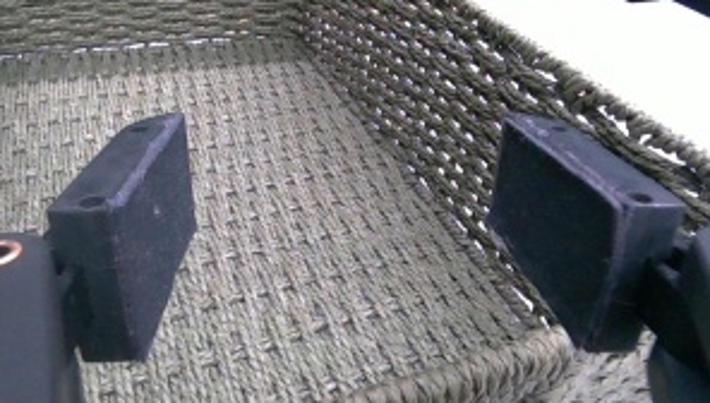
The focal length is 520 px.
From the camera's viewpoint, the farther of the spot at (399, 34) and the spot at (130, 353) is the spot at (399, 34).
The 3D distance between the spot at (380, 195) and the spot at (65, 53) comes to 267 mm.
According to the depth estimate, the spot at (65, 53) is 377 mm from the camera.
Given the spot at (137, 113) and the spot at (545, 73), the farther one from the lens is the spot at (137, 113).
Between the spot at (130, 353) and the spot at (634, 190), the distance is 83 mm.
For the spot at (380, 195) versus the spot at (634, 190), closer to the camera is the spot at (634, 190).
